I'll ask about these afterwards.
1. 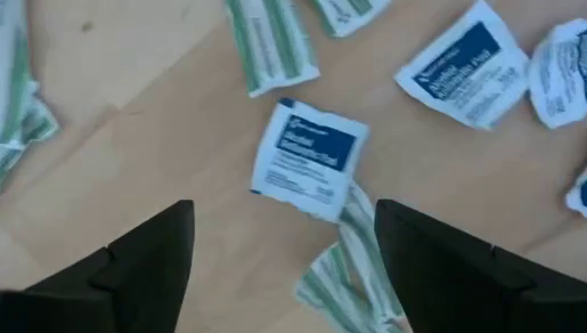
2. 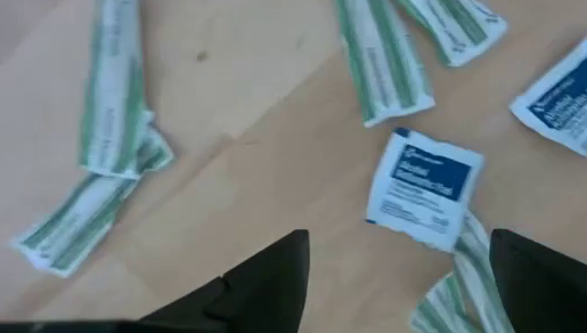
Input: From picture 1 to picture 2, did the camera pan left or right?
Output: left
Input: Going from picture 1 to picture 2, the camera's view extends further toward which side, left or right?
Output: left
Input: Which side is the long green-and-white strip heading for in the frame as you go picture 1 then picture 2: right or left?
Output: right
